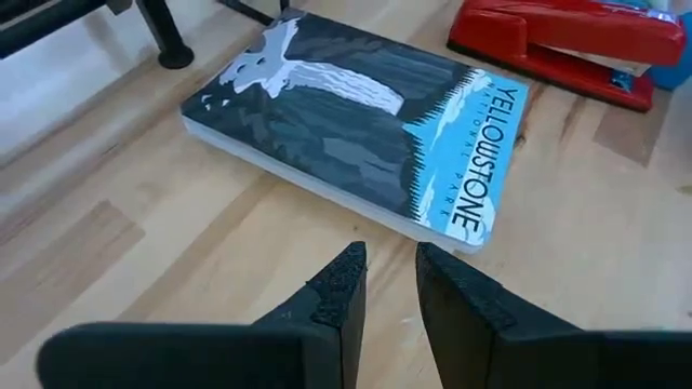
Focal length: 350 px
How would the gripper need to translate, in its own coordinates, for its tips to touch the glossy book? [cm] Reply in plain English.
0.5 cm left, 2.0 cm up and 14.8 cm forward, relative to the hand.
